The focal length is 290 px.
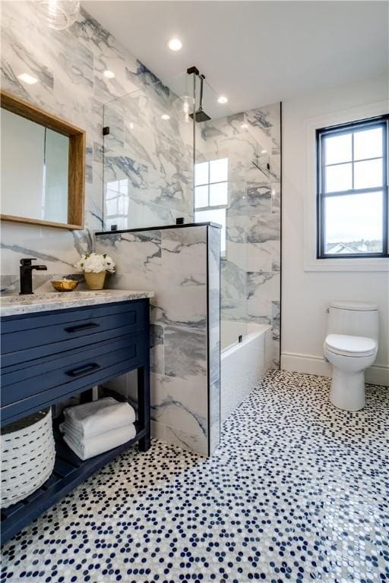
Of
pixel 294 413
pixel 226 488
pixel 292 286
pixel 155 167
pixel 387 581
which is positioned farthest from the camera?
pixel 292 286

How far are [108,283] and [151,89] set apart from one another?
1.76 metres

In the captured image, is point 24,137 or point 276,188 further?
point 276,188

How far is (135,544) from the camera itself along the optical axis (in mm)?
1099

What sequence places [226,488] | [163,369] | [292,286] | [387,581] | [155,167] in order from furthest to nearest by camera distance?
[292,286]
[155,167]
[163,369]
[226,488]
[387,581]

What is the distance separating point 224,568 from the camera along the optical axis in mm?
1013

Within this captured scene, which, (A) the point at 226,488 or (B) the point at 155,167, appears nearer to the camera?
(A) the point at 226,488

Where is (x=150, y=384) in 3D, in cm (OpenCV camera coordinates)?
(-27, 57, 176)

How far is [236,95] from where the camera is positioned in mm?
2869

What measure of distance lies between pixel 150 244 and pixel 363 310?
195 centimetres

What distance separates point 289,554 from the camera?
1062mm

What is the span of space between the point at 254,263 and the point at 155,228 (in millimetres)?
1676

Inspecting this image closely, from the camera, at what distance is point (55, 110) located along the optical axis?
1733 millimetres

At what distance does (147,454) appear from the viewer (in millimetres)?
1635

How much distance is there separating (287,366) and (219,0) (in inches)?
119

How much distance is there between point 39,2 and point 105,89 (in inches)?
29.7

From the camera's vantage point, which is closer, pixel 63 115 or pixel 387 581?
pixel 387 581

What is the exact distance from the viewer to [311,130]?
112 inches

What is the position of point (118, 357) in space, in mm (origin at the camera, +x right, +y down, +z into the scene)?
(-383, 333, 1441)

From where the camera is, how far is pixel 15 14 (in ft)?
5.01

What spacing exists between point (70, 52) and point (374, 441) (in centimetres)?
309

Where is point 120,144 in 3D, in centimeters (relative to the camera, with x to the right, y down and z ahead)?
(-56, -112, 219)

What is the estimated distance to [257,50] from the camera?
7.54ft
